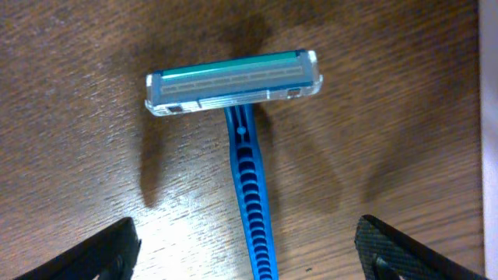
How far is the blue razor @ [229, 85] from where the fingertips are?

That's about 0.058 meters.

